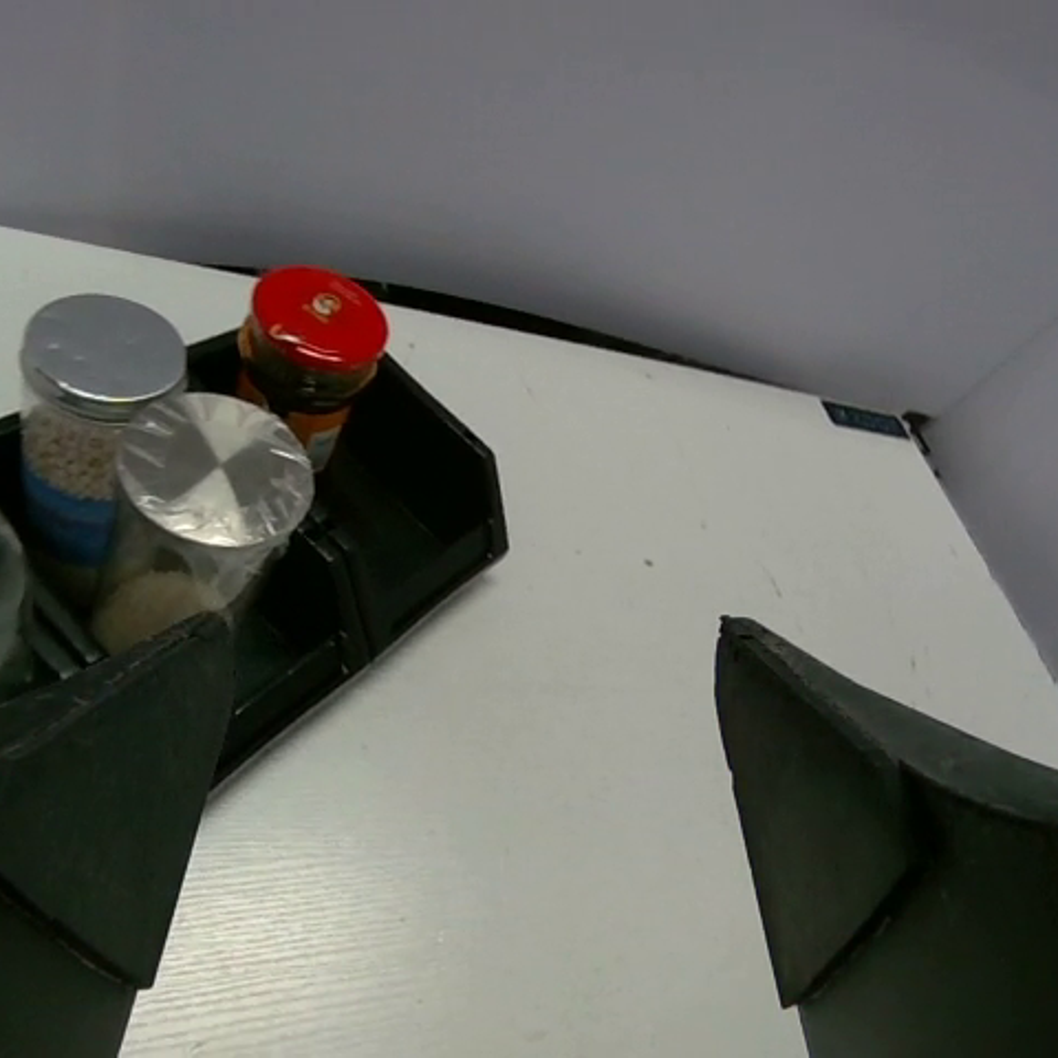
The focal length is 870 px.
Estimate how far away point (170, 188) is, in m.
0.572
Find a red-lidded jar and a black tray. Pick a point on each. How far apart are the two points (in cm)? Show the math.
Red-lidded jar: at (314, 331), depth ≈ 39.3 cm
Black tray: at (402, 527), depth ≈ 52.6 cm
Offset across the image ≈ 9.1 cm
Depth offset = 52.6 - 39.3 = 13.3 cm
Straight-line distance = √(offset across the image² + depth offset²) = √(9.1² + 13.3²) = 16.1 cm
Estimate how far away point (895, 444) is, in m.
0.846
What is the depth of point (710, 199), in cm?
66.1
